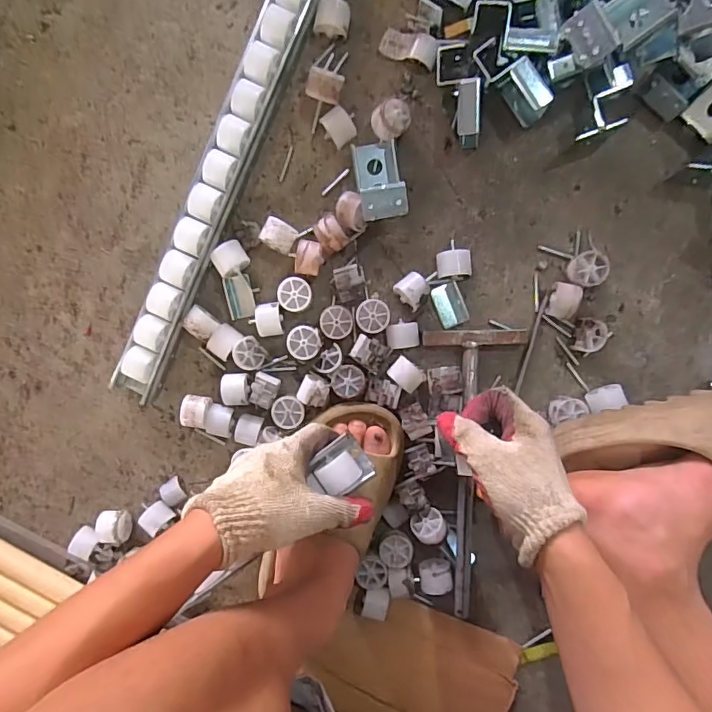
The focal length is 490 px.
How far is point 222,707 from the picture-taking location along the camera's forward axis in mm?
242

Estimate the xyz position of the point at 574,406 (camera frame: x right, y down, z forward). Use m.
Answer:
(0.222, 0.053, 0.510)

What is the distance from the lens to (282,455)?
0.38 metres

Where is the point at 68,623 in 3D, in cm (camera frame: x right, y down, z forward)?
(-17.3, 16.1, 28.1)

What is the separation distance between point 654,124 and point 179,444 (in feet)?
1.96

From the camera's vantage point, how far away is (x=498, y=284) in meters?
0.53

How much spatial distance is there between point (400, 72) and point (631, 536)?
0.49 meters

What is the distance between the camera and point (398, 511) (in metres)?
0.53

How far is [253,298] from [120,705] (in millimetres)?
399

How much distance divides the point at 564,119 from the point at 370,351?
0.30m

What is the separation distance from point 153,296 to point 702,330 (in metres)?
0.56

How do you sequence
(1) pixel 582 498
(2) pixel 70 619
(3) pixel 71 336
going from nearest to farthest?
(2) pixel 70 619, (1) pixel 582 498, (3) pixel 71 336

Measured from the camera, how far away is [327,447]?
413 mm

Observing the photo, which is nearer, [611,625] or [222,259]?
[611,625]

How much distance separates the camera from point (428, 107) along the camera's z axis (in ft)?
1.73

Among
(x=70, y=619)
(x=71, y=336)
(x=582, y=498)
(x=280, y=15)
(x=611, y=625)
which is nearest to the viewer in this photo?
(x=70, y=619)

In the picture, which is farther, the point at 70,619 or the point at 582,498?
the point at 582,498

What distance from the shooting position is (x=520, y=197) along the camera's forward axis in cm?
52.8

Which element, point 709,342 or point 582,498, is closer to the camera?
point 582,498

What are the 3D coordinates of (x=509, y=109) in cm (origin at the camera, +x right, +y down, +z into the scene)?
(15.4, -24.7, 52.1)

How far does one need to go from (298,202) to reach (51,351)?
0.33 meters

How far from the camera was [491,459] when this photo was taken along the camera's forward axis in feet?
1.21

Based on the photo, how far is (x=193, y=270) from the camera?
0.51 m
